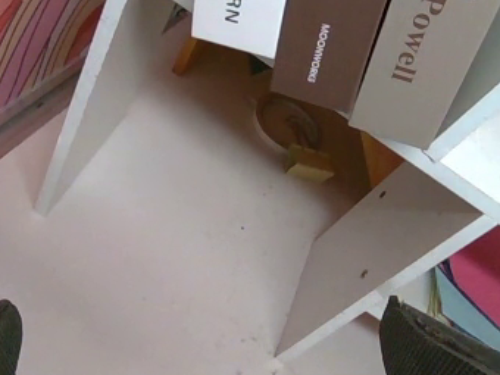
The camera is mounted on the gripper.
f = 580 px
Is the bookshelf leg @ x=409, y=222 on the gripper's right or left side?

Right.

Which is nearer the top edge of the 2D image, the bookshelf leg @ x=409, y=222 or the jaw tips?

The bookshelf leg @ x=409, y=222.

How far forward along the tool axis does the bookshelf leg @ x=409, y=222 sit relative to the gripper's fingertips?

198 millimetres.

